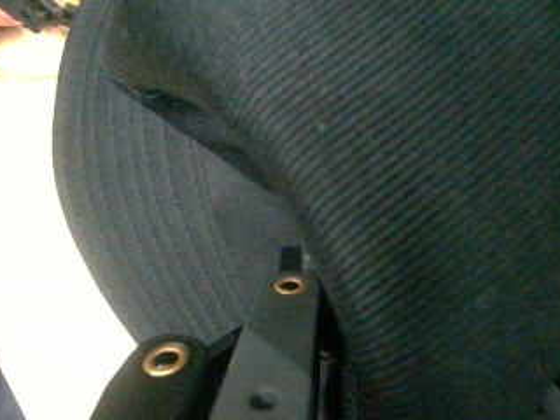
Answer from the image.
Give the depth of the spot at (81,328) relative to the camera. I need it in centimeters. around 34.3 cm
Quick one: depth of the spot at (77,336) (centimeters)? around 34.1 cm
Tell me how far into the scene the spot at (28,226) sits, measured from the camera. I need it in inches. around 14.5 in
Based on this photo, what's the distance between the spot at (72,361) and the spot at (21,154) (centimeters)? around 20.6 cm
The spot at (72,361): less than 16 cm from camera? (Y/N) N
